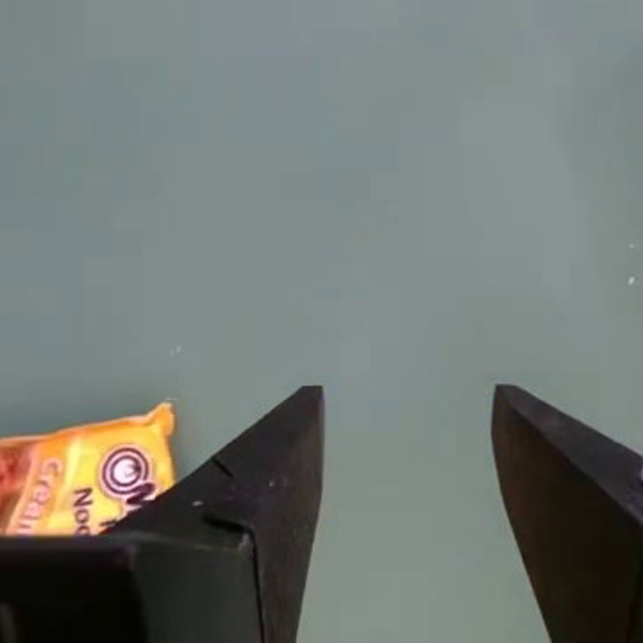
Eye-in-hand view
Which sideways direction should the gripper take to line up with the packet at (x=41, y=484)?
left
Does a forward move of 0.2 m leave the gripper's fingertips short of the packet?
no
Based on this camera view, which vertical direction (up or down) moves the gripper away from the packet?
up
